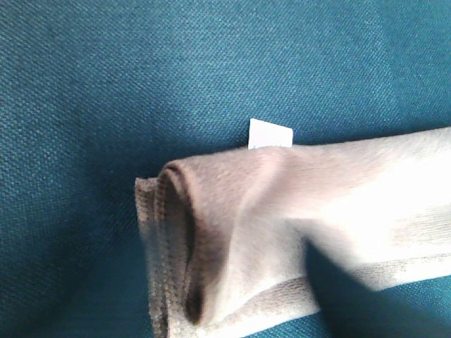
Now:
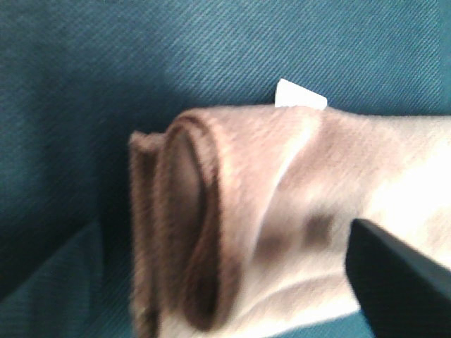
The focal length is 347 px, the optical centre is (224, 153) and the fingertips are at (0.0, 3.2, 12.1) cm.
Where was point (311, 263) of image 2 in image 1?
[287, 268]
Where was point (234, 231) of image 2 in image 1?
[209, 248]
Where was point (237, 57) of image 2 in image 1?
[212, 107]
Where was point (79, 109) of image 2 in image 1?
[95, 165]
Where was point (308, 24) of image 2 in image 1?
[268, 72]
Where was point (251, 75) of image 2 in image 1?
[225, 120]
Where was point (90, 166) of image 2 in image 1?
[105, 207]
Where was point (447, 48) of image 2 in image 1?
[398, 71]
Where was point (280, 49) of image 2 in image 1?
[246, 96]
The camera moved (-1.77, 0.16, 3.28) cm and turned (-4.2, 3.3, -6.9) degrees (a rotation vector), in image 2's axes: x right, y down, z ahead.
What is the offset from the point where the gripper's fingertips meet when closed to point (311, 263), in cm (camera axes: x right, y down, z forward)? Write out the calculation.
Match in image 1: (287, 268)
Lens distortion: small
Without the rotation = (287, 268) rotated by (4.2, -3.3, 6.9) degrees = (253, 245)
Parallax in x = 253 - 311 = -58 px
Pixels from centre = 253 - 224 = 29 px
Depth = (focal length * move right - pixels from centre * move ahead) / parallax = (347 * (-1.77) - 29 * 3.28) / (-58) = (-614.19 - 95.12) / (-58) = -709.31 / (-58) = 12.2 cm
Right of the camera = (x - centre x) * depth / focal length = (311 - 224) * 12.2 / 347 = 3.1 cm
Down from the camera = (y - centre y) * depth / focal length = (263 - 153) * 12.2 / 347 = 3.9 cm
Offset = (right, down, depth) - fingertips = (3.1, 3.9, 12.2) - (0.0, 3.2, 12.1) = (3.1, 0.7, 0.1) cm
Between the fingers? maybe
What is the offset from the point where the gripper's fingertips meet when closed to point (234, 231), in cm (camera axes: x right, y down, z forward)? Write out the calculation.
Match in image 1: (209, 248)
Lens distortion: small
Without the rotation = (209, 248) rotated by (4.2, -3.3, 6.9) degrees = (180, 218)
Parallax in x = 180 - 234 = -54 px
Pixels from centre = 180 - 224 = -44 px
Depth = (focal length * move right - pixels from centre * move ahead) / parallax = (347 * (-1.77) - (-44) * 3.28) / (-54) = (-614.19 - (-144.32)) / (-54) = -469.87 / (-54) = 8.7 cm
Right of the camera = (x - centre x) * depth / focal length = (234 - 224) * 8.7 / 347 = 0.3 cm
Down from the camera = (y - centre y) * depth / focal length = (231 - 153) * 8.7 / 347 = 2.0 cm
Offset = (right, down, depth) - fingertips = (0.3, 2.0, 8.7) - (0.0, 3.2, 12.1) = (0.3, -1.2, -3.4) cm
Between the fingers? no
